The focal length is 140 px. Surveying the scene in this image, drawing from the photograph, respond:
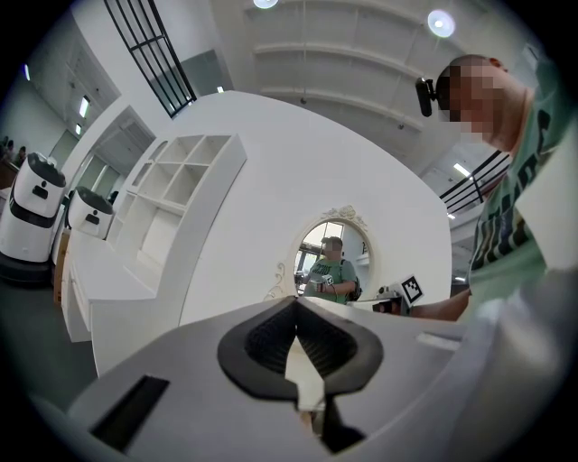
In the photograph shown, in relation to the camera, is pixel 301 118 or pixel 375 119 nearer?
pixel 301 118

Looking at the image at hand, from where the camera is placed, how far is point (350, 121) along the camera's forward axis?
13.098ft

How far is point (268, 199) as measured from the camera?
920 mm

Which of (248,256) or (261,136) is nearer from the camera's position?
(248,256)

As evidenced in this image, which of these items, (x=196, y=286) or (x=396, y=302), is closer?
(x=396, y=302)

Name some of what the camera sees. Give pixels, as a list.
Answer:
- oval mirror (331, 263)

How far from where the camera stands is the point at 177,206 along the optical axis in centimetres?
66.1

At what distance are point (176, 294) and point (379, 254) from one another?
4.251 feet

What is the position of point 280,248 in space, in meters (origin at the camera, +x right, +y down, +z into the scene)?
(-0.064, 0.115, 0.806)

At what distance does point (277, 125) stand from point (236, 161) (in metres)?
0.677

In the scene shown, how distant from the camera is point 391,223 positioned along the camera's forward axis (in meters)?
0.839

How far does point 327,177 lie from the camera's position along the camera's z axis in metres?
0.968

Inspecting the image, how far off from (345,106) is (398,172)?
4.615 meters

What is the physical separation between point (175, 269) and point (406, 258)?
57.48 inches

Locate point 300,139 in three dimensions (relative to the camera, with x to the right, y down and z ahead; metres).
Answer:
(0.085, -0.835, 1.125)

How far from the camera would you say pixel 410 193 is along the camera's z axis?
3.033ft

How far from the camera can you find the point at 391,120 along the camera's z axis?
131.45 inches

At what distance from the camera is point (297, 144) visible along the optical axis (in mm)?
1098
